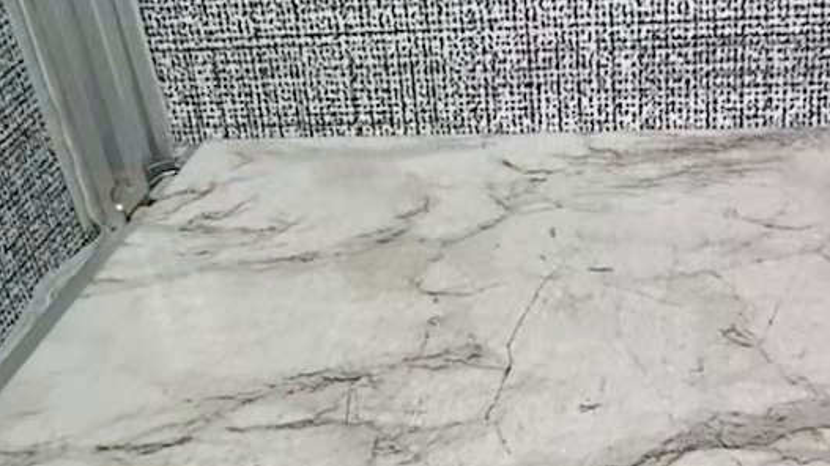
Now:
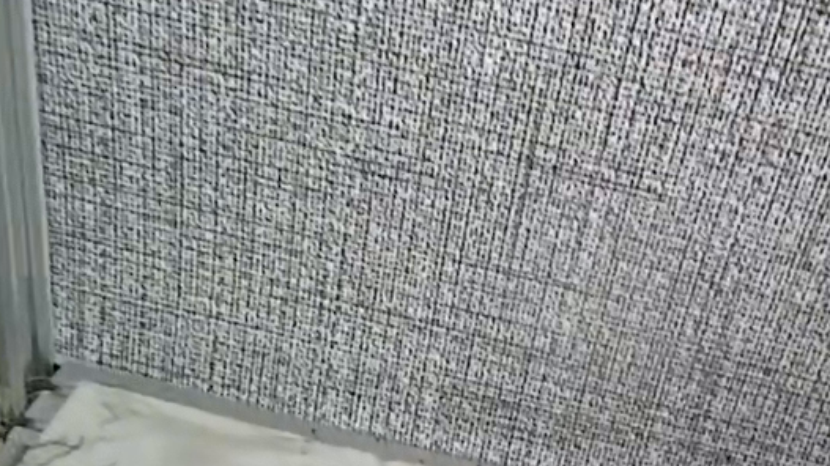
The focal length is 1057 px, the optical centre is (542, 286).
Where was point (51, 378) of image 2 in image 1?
[172, 164]
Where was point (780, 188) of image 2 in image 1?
out of view
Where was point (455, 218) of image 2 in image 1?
out of view
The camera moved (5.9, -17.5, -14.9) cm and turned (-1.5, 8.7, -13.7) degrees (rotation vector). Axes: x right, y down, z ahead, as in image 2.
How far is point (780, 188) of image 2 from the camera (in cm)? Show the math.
Same point in image 1: out of view, so can't triangulate
Depth ≈ 56.4 cm
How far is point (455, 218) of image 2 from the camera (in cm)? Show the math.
Same point in image 1: out of view, so can't triangulate
Depth ≈ 59.3 cm
